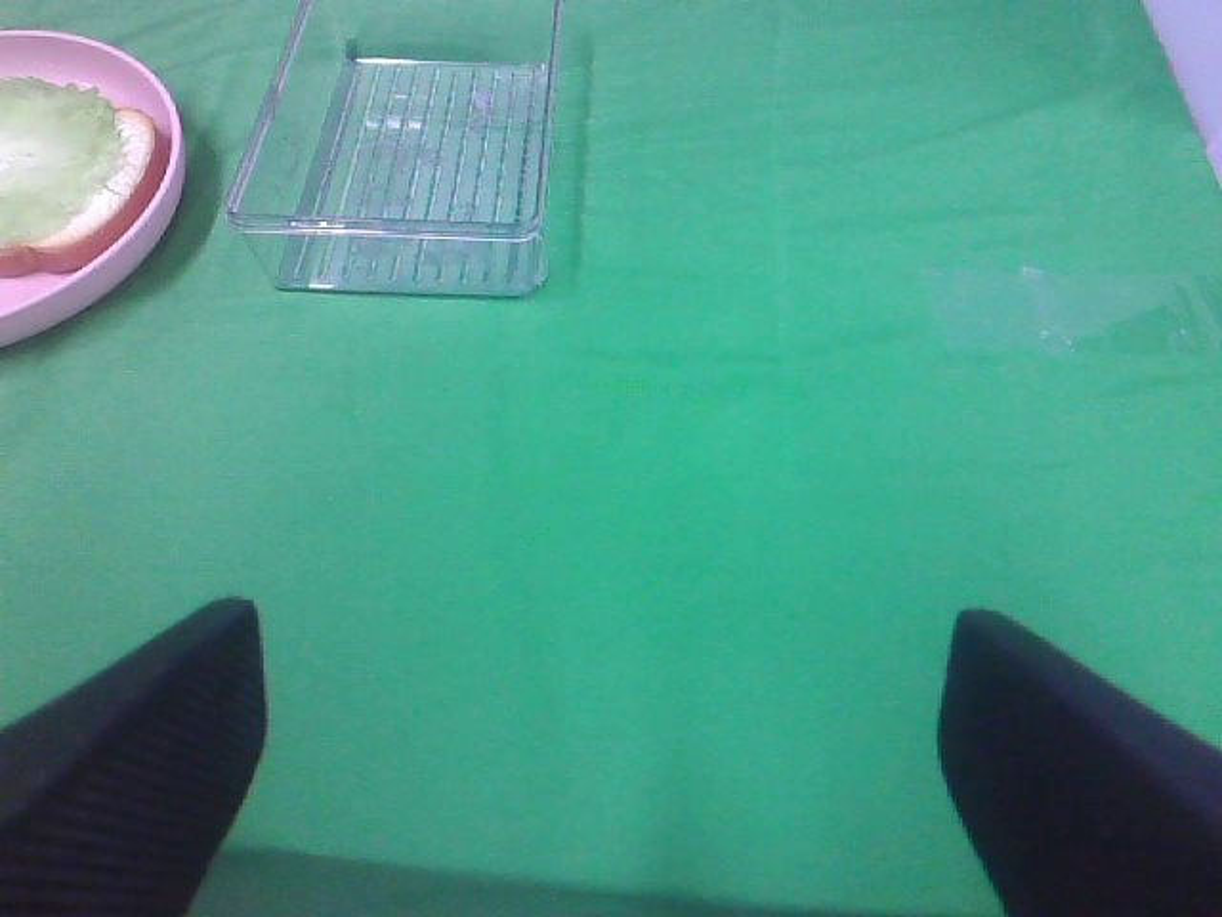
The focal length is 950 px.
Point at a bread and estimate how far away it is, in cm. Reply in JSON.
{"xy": [104, 218], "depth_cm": 42.5}
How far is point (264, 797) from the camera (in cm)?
30.9
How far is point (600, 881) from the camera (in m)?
0.295
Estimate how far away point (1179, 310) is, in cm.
42.5
